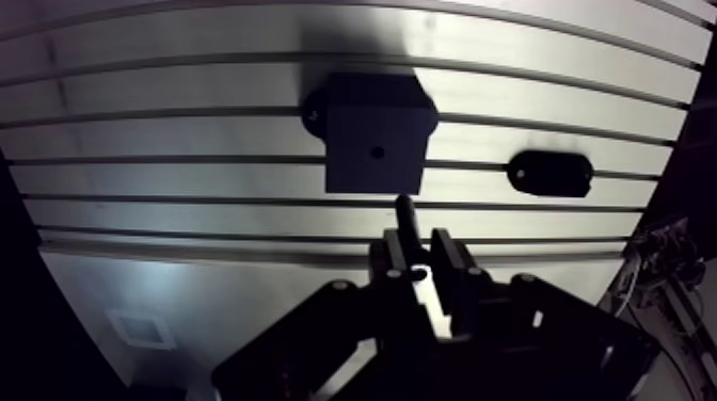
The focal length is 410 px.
- distance camera the bolt near (405, 213)
If something is missing from the image, reply 'unknown'.
- 0.198 m.
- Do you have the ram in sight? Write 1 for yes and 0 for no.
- 0
- Is the gap between the camera and the point at (493, 81) smaller than 0.17 m? Write 1 for yes and 0 for no.
- 0
